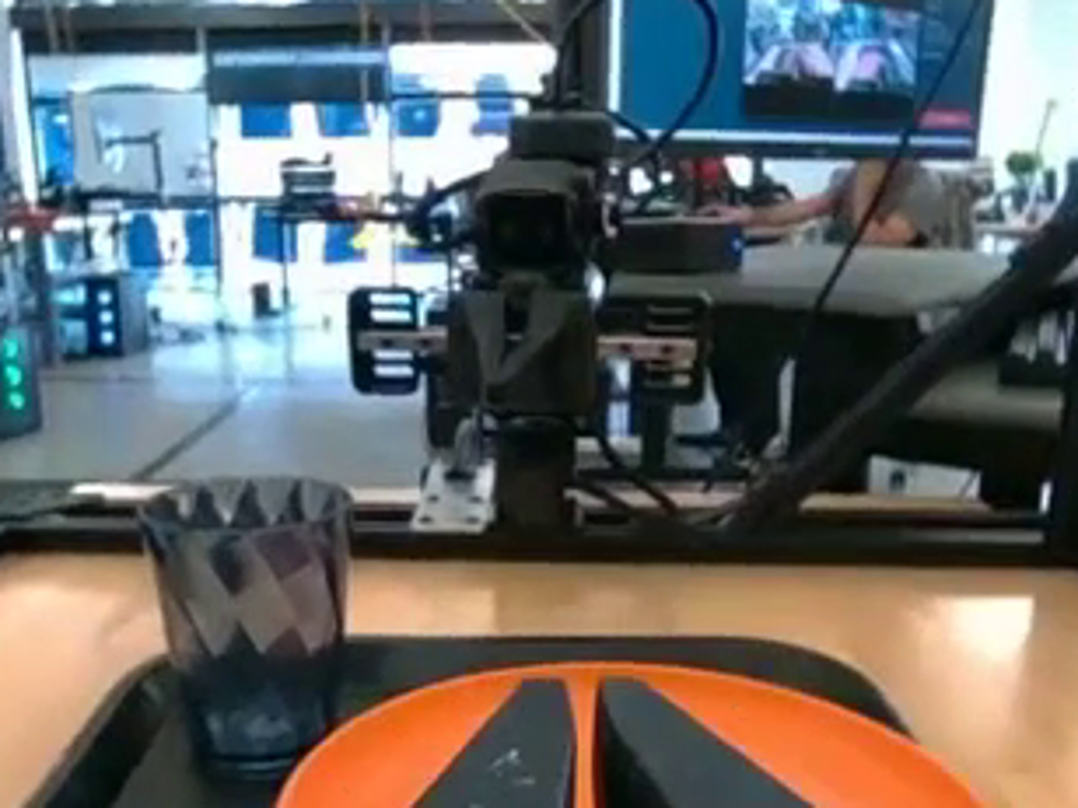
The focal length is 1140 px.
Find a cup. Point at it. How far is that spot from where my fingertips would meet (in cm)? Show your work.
Where the fingertips would meet: at (579, 744), depth ~ 11.0 cm
Cup: at (211, 585), depth ~ 47.4 cm
Forward = object depth - fingertip depth = 47.4 - 11.0 = 36.4 cm
Right of the fingertips ~ -12.0 cm
Down from the fingertips ~ -0.2 cm
Straight-line distance = sqrt(forward**2 + right**2 + down**2) = sqrt(36.4**2 + (-12.0)**2 + (-0.2)**2) = 38.3 cm
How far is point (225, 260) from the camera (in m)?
5.653
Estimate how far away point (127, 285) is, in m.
5.738
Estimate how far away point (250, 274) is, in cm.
572.0
